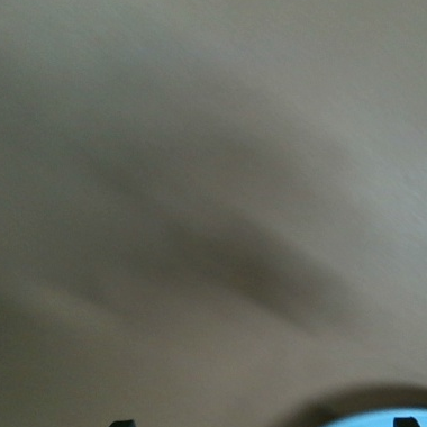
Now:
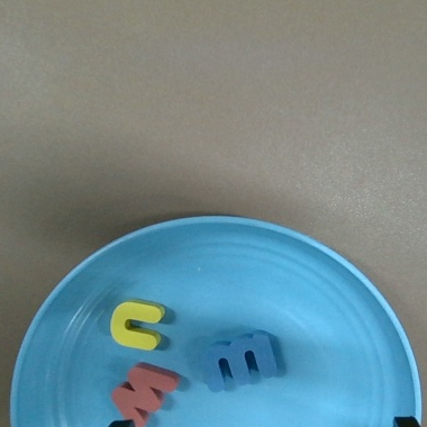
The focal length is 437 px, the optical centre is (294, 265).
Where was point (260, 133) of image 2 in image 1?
out of view
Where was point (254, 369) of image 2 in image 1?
out of view
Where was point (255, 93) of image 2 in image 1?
out of view
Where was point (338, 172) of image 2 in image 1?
out of view
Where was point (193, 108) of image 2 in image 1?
out of view
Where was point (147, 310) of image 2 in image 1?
out of view
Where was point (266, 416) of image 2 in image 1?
out of view
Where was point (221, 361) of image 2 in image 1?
out of view
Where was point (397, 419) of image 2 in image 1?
on the gripper
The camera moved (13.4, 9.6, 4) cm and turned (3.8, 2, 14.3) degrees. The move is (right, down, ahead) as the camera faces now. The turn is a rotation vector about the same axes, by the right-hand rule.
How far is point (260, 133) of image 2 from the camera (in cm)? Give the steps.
In image 1: out of view, so can't triangulate
Estimated depth ~ 21.2 cm
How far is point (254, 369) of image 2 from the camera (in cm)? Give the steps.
In image 1: out of view, so can't triangulate
Estimated depth ~ 22.1 cm
